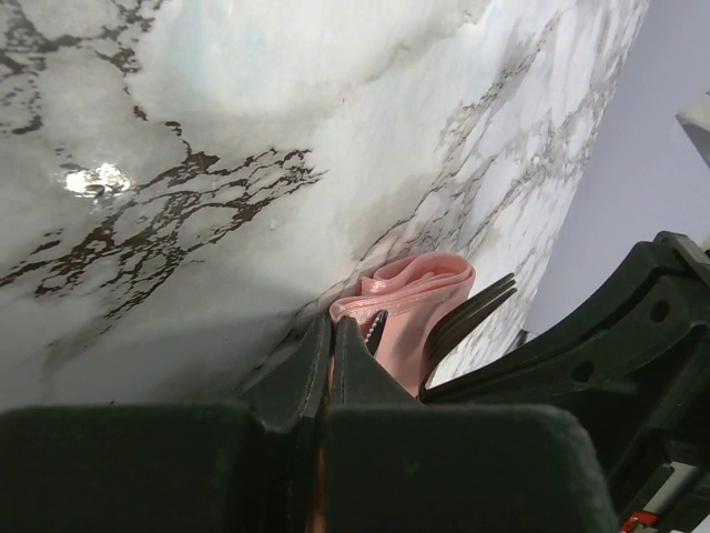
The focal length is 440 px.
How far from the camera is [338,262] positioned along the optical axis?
145 mm

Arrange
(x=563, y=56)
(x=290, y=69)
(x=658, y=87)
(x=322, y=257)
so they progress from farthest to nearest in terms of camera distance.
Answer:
1. (x=658, y=87)
2. (x=563, y=56)
3. (x=322, y=257)
4. (x=290, y=69)

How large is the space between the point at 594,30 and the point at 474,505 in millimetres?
377

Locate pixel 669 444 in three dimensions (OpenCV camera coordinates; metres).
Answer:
(0.104, 0.058, 0.143)

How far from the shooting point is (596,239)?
2.038ft

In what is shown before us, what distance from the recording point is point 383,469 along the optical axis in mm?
30

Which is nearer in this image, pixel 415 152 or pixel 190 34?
pixel 190 34

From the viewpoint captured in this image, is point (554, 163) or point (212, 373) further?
point (554, 163)

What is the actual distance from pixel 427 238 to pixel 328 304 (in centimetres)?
7.2

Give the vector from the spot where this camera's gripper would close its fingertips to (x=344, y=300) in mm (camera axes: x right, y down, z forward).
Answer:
(2, -9, 2)

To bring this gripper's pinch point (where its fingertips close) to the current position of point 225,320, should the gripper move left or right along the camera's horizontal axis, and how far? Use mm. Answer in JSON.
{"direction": "left", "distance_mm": 27}

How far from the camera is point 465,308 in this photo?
0.18 m

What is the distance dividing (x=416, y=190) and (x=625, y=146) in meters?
0.52

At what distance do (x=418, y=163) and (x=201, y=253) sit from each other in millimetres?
98

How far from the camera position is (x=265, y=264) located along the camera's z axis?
115mm

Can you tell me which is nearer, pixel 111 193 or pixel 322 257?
pixel 111 193

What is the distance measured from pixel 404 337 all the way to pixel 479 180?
0.10 metres

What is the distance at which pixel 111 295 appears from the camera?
0.266ft

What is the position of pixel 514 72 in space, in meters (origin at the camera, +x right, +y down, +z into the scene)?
(0.076, -0.097, 0.210)

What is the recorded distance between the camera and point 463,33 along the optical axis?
0.15m

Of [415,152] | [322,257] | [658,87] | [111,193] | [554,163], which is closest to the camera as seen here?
[111,193]

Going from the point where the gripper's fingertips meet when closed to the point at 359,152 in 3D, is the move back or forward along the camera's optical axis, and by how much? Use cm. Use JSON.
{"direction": "back", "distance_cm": 1.9}

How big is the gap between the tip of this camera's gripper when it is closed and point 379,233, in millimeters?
38

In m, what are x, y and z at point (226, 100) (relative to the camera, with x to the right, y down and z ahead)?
(-0.026, -0.034, 0.085)

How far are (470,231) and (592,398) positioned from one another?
0.12 m

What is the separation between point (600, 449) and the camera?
0.551 ft

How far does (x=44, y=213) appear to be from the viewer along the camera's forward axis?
6.6 cm
